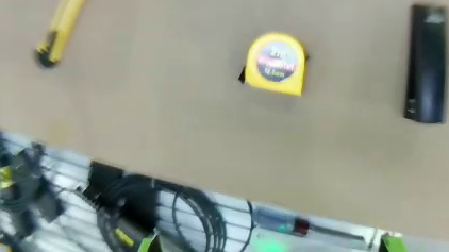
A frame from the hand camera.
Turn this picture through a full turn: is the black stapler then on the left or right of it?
right
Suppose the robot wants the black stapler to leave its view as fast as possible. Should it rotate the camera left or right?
left
